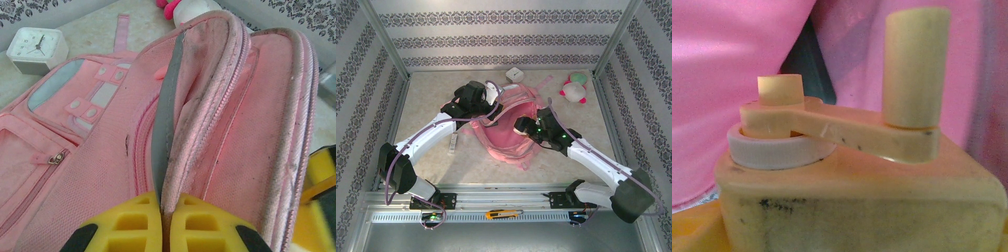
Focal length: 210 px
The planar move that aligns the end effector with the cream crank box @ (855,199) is 0.3 cm right and 3.1 cm up.
